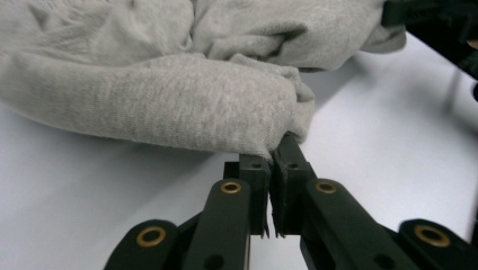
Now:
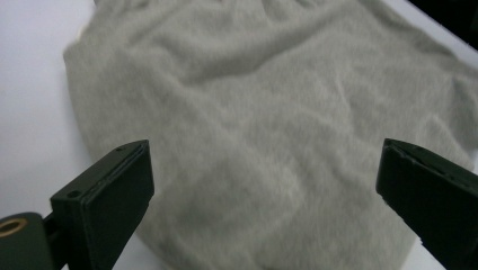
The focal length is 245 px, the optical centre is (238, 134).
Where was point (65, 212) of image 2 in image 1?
on the gripper
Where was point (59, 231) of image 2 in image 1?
on the gripper
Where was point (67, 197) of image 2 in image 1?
on the gripper
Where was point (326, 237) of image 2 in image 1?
hidden
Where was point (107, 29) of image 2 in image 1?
out of view
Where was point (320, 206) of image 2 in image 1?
hidden
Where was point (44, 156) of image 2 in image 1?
out of view
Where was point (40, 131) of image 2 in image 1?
out of view
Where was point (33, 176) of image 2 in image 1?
out of view
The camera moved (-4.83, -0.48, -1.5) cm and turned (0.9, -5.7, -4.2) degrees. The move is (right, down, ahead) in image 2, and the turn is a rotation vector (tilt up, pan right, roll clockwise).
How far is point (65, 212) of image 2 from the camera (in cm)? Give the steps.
In image 1: it moves with the camera, so can't triangulate
Depth by eye: about 5.5 cm
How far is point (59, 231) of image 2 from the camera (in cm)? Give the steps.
In image 1: it moves with the camera, so can't triangulate
Depth by eye: about 5.5 cm
